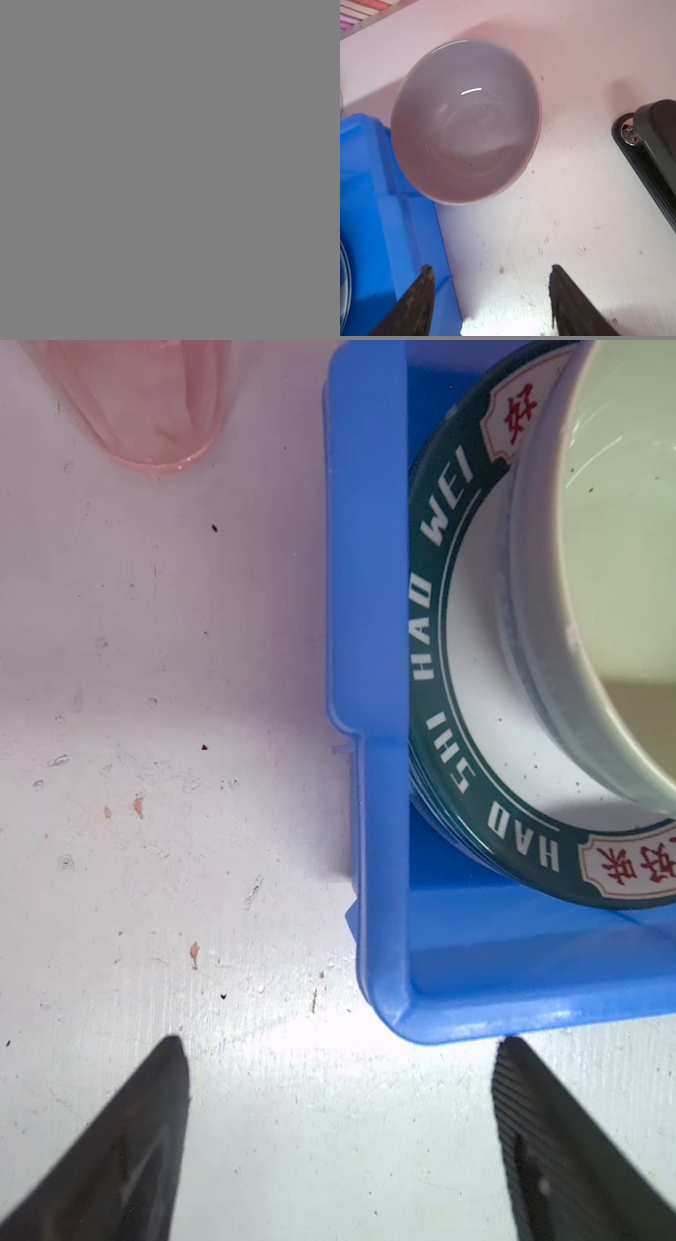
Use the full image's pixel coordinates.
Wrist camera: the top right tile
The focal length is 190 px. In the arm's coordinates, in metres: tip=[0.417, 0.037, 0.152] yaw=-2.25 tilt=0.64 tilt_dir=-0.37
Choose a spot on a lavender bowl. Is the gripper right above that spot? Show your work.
Lavender bowl: pixel (464, 123)
Spot straight below the gripper: (515, 228)
Error right in the image: about -0.065 m
Error up in the image: about 0.127 m
Image right, in the arm's axes = (cos(yaw), sin(yaw)) = (cos(-2.25), sin(-2.25)) = (-0.628, -0.778)
Image up, in the arm's axes = (-sin(yaw), cos(yaw)) = (0.778, -0.628)
Move = error right * image right + error up * image up = -0.065 * (-0.628, -0.778) + 0.127 * (0.778, -0.628) = (0.140, -0.029) m
New position = tip + move = (0.417, 0.037) + (0.140, -0.029) = (0.557, 0.008) m
Distance to move = sqrt(0.140^2 + (-0.029)^2) = 0.143 m
Lined up (within 0.02 m)? 0.143 >= 0.02, so no
